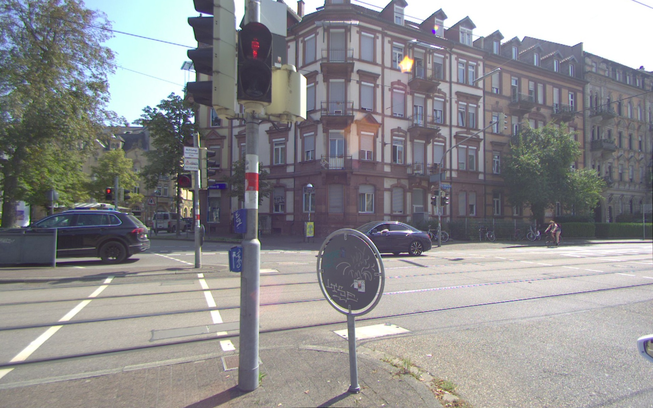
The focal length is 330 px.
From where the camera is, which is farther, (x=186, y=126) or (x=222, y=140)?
(x=222, y=140)

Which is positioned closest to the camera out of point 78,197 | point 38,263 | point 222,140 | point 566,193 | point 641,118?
point 38,263

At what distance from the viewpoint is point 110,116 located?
1974cm

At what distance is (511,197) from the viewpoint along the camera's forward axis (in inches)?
1061

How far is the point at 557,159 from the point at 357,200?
15506 mm

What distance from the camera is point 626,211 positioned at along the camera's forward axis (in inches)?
1516

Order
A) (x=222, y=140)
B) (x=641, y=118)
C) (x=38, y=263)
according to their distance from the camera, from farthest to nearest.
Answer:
1. (x=641, y=118)
2. (x=222, y=140)
3. (x=38, y=263)

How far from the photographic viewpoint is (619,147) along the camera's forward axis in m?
39.3

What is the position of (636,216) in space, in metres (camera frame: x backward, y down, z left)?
(-36.52, 1.06, -33.54)

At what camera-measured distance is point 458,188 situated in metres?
28.8

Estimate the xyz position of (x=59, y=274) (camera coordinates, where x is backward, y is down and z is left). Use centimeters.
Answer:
(-873, 169, 703)

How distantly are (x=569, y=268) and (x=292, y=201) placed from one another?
61.9 ft

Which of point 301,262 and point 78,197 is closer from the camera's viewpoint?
point 301,262

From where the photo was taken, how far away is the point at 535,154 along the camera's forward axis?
25.9 metres

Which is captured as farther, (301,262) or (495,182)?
(495,182)

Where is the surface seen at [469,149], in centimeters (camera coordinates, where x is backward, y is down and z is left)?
(-2945, -486, -1233)

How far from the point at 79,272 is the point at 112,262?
2716mm

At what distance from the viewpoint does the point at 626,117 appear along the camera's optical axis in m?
40.2

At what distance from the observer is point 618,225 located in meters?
28.9

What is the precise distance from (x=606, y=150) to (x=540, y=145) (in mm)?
15372

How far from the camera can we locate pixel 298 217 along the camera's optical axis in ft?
83.7

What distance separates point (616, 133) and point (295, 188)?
39.6 metres

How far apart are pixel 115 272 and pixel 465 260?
11202 millimetres
